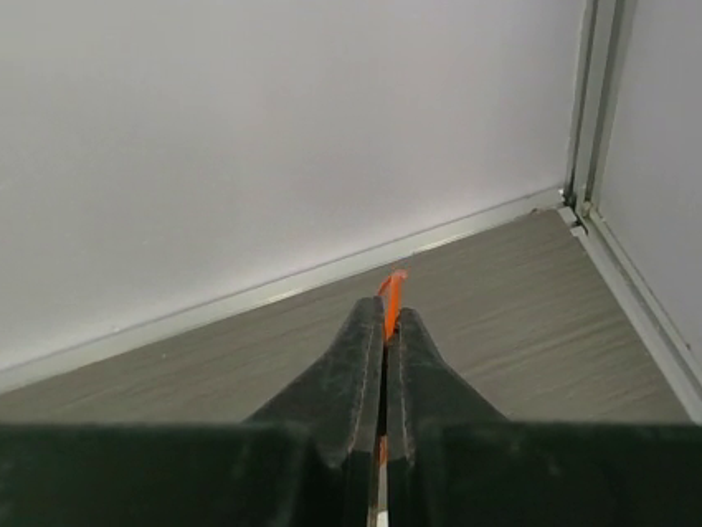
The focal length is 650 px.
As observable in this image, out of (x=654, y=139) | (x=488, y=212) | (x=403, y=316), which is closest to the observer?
(x=403, y=316)

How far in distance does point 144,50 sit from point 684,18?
1.284 ft

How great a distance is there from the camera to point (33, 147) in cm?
51.1

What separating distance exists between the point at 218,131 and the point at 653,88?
14.28 inches

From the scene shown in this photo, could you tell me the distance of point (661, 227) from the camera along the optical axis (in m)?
0.579

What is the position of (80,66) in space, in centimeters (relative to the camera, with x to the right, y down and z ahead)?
(-19.3, -14.1, 47.0)

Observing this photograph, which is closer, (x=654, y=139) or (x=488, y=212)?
(x=654, y=139)

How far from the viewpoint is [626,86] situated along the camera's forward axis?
55.5 centimetres

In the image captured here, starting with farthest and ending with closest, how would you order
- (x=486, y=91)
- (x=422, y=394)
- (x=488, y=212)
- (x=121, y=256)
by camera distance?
(x=488, y=212) > (x=121, y=256) > (x=486, y=91) > (x=422, y=394)

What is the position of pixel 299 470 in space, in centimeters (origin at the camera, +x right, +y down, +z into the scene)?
(-0.3, 1.3, 4.2)

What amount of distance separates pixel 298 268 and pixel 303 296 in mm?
39

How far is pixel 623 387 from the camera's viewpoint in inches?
21.93

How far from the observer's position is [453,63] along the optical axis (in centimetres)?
54.7

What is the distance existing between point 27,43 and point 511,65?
0.382 m

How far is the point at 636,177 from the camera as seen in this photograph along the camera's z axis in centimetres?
59.4

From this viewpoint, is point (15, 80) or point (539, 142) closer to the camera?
point (15, 80)

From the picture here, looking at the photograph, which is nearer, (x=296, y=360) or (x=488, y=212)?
(x=296, y=360)

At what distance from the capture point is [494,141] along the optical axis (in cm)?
63.2

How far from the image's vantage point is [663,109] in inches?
20.12

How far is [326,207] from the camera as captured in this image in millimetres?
642

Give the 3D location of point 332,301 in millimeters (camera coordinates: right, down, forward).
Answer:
(-17, 38, 666)

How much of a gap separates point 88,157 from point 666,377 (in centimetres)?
52.4

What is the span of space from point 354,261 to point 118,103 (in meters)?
0.290
